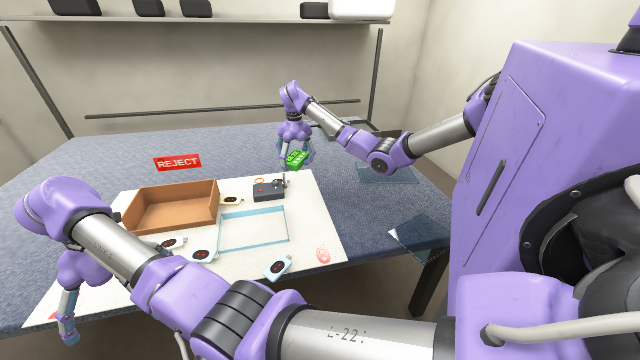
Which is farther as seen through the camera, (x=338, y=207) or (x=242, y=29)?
(x=242, y=29)

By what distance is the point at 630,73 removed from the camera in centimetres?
13.3

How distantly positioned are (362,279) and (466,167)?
1326 millimetres

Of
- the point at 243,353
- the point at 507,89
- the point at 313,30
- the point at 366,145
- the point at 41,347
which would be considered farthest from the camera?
the point at 313,30

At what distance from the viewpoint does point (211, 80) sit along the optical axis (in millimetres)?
2542

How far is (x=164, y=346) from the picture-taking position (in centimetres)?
125.5

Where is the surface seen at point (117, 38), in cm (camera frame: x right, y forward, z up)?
(-184.6, 217.7, 129.0)

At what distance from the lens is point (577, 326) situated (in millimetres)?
93

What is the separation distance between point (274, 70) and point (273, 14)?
510mm

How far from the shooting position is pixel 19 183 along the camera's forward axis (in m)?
1.187

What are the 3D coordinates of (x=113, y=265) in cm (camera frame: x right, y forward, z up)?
(-30.9, 35.7, -12.8)

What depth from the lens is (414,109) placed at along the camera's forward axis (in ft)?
10.309

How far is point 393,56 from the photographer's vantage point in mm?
2866

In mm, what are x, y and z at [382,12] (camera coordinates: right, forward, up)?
(547, 2091, 1466)

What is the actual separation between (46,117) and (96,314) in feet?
9.359

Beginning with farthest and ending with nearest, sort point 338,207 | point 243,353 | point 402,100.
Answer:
point 402,100 > point 338,207 > point 243,353

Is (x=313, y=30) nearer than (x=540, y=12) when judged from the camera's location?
No

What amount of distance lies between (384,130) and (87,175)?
3.109 m

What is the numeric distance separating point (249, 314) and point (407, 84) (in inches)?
133.04

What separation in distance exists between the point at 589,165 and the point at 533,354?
0.112 m

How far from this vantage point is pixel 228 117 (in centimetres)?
279.1

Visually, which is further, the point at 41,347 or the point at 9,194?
the point at 41,347

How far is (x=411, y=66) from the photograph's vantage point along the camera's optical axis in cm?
298.7
